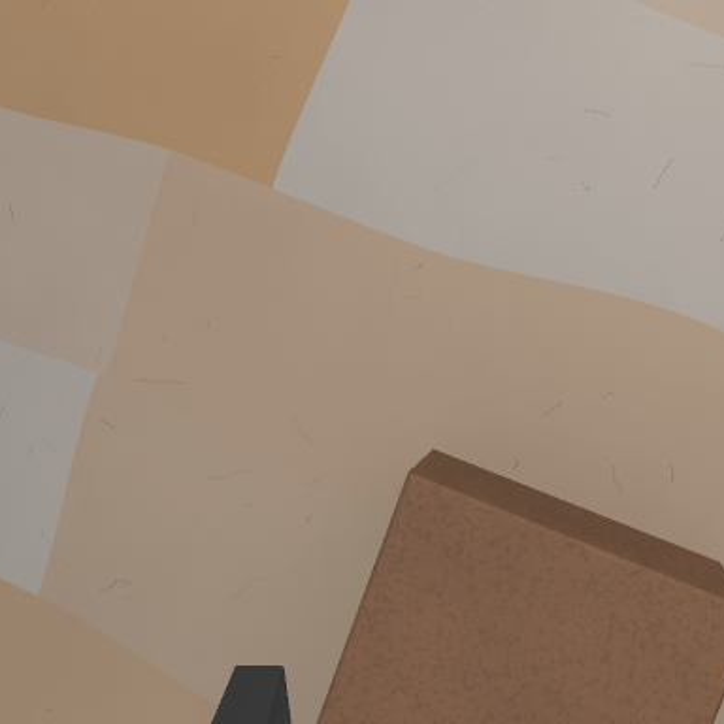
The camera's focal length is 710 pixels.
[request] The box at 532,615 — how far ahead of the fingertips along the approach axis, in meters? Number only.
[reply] 0.030
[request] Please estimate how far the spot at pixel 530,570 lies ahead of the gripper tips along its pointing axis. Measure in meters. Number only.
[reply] 0.033
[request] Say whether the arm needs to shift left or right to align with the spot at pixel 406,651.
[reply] left
